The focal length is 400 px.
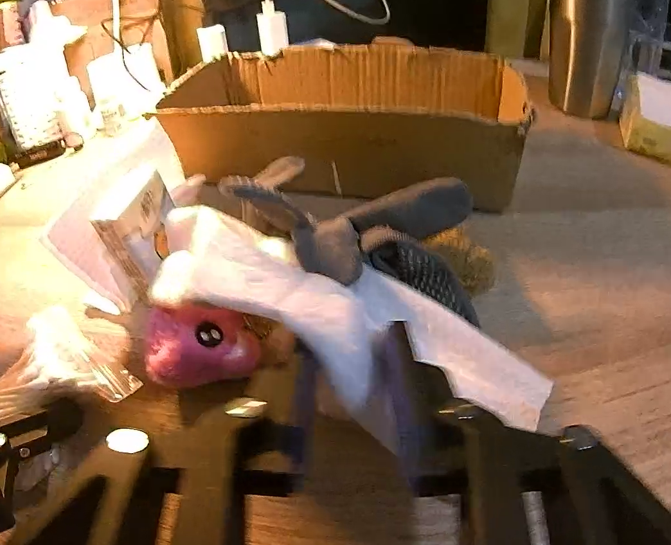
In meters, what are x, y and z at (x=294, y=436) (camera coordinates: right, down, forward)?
(-0.009, 0.034, 0.076)

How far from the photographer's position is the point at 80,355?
158 millimetres

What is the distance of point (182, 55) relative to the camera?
53.4 cm

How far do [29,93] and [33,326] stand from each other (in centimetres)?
35.1

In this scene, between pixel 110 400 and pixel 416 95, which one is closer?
pixel 110 400

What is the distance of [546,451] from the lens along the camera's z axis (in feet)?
0.217

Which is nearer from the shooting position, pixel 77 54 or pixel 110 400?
pixel 110 400

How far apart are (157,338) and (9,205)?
31.1 cm

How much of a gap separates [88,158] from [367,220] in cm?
34.2

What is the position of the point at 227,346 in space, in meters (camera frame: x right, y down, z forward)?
(-0.046, 0.032, 0.162)

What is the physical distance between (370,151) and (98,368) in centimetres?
18.4

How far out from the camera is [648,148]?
0.256 m

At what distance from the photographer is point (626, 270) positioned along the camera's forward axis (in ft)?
0.614

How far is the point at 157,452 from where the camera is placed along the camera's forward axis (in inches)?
2.76

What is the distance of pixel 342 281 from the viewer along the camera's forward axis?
0.460ft

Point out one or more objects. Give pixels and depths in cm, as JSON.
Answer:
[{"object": "open brown cardboard box", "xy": [356, 130], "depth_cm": 20.5}, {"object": "pink fuzzy plush toy", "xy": [201, 345], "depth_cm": 15.8}, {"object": "white folded towel", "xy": [330, 311], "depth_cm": 11.7}, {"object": "grey long-eared soft toy", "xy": [349, 229], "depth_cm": 16.6}]

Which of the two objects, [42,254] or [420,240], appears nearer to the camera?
[420,240]

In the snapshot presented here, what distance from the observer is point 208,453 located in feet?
0.219
